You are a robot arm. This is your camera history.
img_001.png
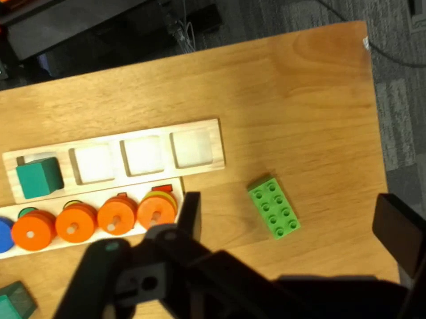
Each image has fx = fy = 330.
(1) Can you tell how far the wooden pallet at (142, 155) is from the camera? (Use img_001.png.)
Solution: 13.6 inches
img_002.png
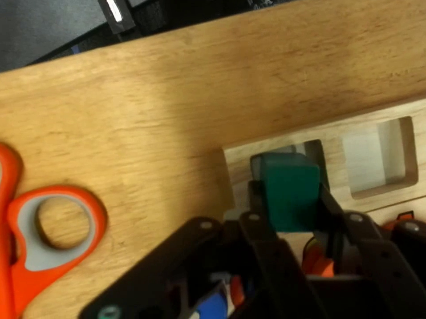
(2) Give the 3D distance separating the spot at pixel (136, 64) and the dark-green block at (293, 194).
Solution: 4.0 inches
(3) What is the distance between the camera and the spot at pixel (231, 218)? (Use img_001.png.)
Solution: 14.3 inches
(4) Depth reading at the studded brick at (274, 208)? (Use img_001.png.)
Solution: 13.5 inches
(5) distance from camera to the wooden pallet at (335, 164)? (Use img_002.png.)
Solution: 6.7 inches
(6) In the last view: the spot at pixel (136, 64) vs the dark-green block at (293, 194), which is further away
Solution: The spot at pixel (136, 64)
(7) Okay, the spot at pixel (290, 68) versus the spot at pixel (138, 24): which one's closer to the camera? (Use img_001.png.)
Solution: The spot at pixel (290, 68)
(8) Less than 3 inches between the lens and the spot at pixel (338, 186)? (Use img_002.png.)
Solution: No
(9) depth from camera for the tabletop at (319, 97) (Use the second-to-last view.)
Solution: 13.7 inches
